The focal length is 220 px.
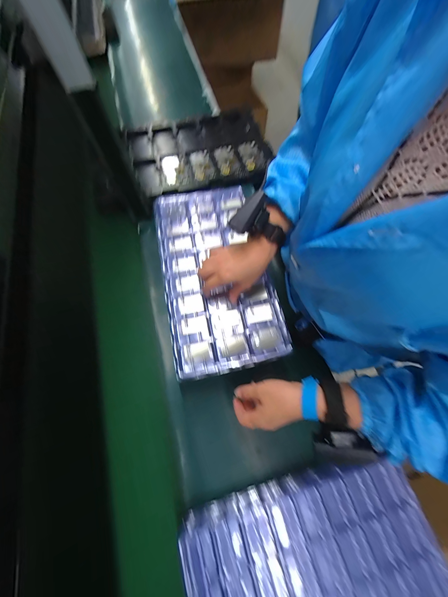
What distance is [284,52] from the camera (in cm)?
136.9

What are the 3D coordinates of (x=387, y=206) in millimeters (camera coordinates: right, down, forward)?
(129, -72, 176)

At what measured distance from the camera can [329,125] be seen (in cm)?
21.7

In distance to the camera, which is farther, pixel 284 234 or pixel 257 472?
pixel 257 472

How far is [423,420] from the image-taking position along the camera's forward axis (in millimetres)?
237

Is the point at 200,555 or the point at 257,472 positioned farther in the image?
the point at 257,472

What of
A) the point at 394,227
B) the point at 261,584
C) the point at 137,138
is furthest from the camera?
the point at 137,138

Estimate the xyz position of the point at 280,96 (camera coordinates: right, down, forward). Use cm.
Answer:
(39.7, -142.7, 157.5)

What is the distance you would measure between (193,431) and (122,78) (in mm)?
1643

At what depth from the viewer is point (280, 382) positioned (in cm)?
33.7

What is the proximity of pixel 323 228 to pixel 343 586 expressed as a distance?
0.528m

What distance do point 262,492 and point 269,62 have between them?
201.5 cm

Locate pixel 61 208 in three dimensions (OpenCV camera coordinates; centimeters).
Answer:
(-50.5, -28.1, 69.7)

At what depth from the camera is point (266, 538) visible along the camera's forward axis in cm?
35.8

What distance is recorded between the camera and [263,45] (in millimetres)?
1252

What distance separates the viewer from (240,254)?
368 mm

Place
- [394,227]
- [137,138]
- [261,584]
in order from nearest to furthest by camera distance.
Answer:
[394,227] → [261,584] → [137,138]

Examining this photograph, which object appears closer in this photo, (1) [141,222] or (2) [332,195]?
(2) [332,195]

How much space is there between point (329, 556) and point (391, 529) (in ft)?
0.362

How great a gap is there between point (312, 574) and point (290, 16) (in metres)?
2.193

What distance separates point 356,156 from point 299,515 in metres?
0.522

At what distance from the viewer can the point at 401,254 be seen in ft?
0.544

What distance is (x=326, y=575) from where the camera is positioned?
1.144ft
